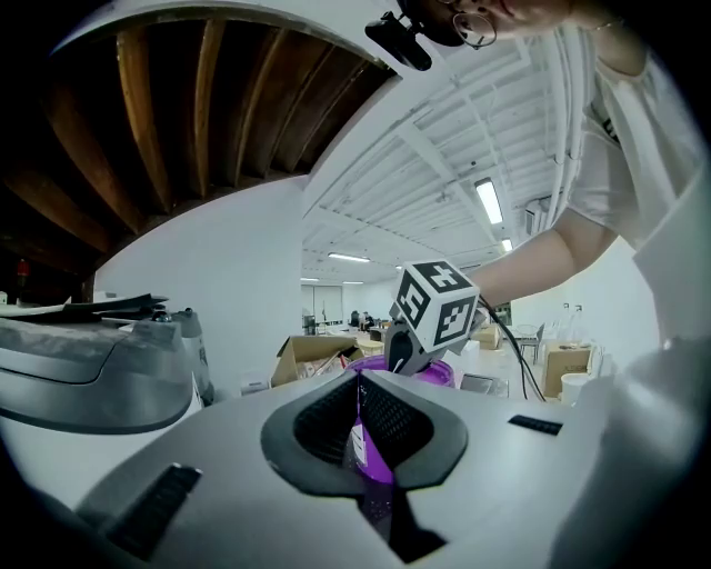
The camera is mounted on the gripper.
In the real scene, the spot at pixel x=337, y=221 and the spot at pixel x=230, y=163 are separated by 1.96m, point to point.
The estimated depth of the spot at pixel x=337, y=221 from the camera is 2.72m.
Of the spot at pixel x=426, y=170 and the spot at pixel x=217, y=240, the camera is closer to the spot at pixel x=217, y=240.
Measured point to point, the spot at pixel x=217, y=240 and the spot at pixel x=426, y=170 are 2.25m apart.
